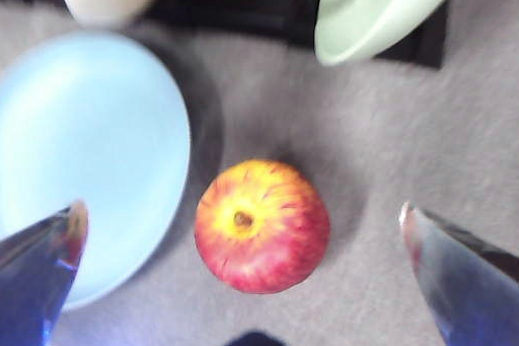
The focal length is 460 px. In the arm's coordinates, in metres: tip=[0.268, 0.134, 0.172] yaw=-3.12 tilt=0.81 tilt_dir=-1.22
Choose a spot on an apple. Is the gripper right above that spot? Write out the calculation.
Apple: pixel (262, 218)
Going straight down, the gripper lands at: (314, 256)
Error right in the image ≈ -0.023 m
Error up in the image ≈ 0.016 m
Image right, in the arm's axes = (cos(yaw), sin(yaw)) = (cos(-3.12), sin(-3.12)) = (-1.000, -0.022)
Image up, in the arm's axes = (-sin(yaw), cos(yaw)) = (0.022, -1.000)
Move = error right · image right + error up · image up = -0.023 · (-1.000, -0.022) + 0.016 · (0.022, -1.000) = (0.023, -0.015) m
Target = tip + move = (0.268, 0.134) + (0.023, -0.015) = (0.291, 0.119) m
Distance to move = √(0.023² + (-0.015)²) = 0.027 m
Lined up (within 0.02 m)? 0.027 ≥ 0.02, so no
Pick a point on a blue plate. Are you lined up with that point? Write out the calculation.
Blue plate: pixel (83, 122)
Going straight down, the gripper lands at: (314, 256)
Error right in the image ≈ -0.184 m
Error up in the image ≈ 0.109 m
Image right, in the arm's axes = (cos(yaw), sin(yaw)) = (cos(-3.12), sin(-3.12)) = (-1.000, -0.022)
Image up, in the arm's axes = (-sin(yaw), cos(yaw)) = (0.022, -1.000)
Move = error right · image right + error up · image up = -0.184 · (-1.000, -0.022) + 0.109 · (0.022, -1.000) = (0.186, -0.105) m
Target = tip + move = (0.268, 0.134) + (0.186, -0.105) = (0.454, 0.029) m
Distance to move = √(0.186² + (-0.105)²) = 0.214 m
Lined up (within 0.02 m)? 0.214 ≥ 0.02, so no
